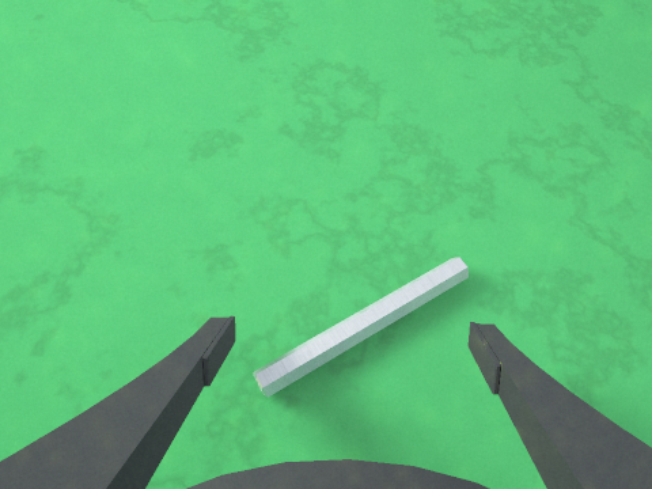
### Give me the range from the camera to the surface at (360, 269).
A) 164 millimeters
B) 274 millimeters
A

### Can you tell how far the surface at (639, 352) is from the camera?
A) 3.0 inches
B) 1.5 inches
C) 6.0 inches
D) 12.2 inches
C

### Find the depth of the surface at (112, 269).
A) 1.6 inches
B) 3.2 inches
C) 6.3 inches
C

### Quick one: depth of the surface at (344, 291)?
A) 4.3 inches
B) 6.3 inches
B

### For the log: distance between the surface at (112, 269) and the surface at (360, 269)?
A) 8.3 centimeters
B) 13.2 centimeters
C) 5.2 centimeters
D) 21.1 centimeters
A

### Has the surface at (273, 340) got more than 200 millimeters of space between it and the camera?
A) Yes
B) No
B

